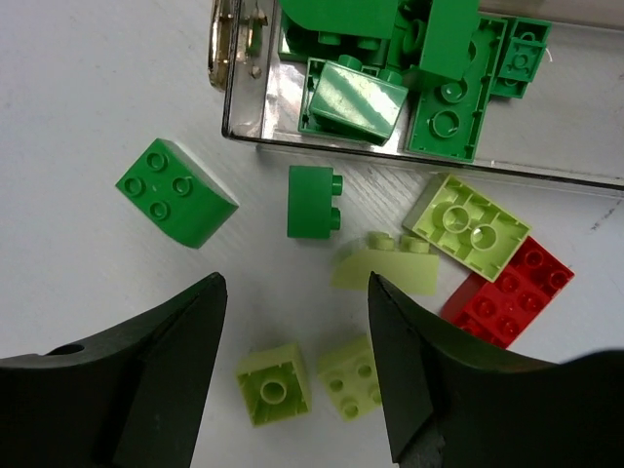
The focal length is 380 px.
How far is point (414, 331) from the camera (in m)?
0.089
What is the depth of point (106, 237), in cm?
20.3
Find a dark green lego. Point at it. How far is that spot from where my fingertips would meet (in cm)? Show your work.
Where the fingertips would meet: pixel (296, 282), depth ≈ 14.9 cm
Dark green lego: pixel (166, 184), depth ≈ 18.0 cm
Forward = object depth − fingertip depth = 18.0 − 14.9 = 3.1 cm
Right of the fingertips ≈ -6.3 cm
Down from the fingertips ≈ -4.2 cm
Distance = √(forward² + right² + down²) = √(3.1² + (-6.3)² + (-4.2)²) = 8.2 cm
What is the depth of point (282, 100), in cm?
18.9
